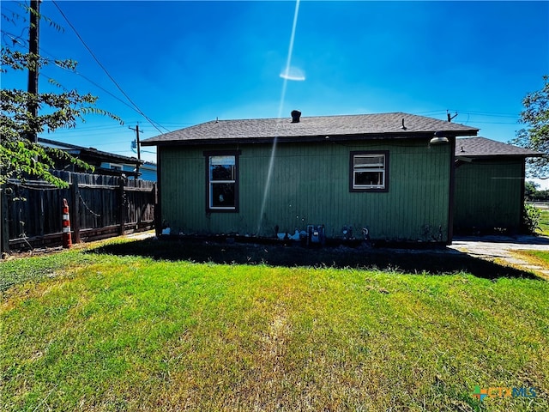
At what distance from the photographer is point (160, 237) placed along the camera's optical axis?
7336mm

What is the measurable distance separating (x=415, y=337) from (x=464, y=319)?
804mm

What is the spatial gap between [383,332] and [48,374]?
9.36 feet

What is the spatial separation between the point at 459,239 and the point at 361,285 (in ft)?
21.7

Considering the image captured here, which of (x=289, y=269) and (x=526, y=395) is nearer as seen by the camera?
(x=526, y=395)

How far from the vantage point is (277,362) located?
2.00m

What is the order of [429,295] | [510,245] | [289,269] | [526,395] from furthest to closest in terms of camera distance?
[510,245]
[289,269]
[429,295]
[526,395]

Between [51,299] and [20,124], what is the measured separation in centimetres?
210

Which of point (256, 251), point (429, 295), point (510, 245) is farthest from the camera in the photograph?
point (510, 245)

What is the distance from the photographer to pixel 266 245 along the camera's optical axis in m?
6.80

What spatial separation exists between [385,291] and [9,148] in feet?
15.2

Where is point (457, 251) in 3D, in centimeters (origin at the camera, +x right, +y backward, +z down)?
(456, -604, 114)

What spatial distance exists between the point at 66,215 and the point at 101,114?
3822 millimetres

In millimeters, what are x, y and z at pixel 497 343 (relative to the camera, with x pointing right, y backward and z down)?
(2073, -2248, 1277)

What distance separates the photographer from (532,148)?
46.4 ft

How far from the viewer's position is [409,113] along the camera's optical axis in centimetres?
816

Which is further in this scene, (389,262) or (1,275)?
(389,262)

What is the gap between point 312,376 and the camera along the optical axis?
1859 mm

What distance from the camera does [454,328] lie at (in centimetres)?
250

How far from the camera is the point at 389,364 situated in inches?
77.9

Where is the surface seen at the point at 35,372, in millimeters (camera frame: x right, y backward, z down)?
(-1838, -1864, 1277)

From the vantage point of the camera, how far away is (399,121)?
23.5ft

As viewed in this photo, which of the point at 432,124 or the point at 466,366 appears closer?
the point at 466,366
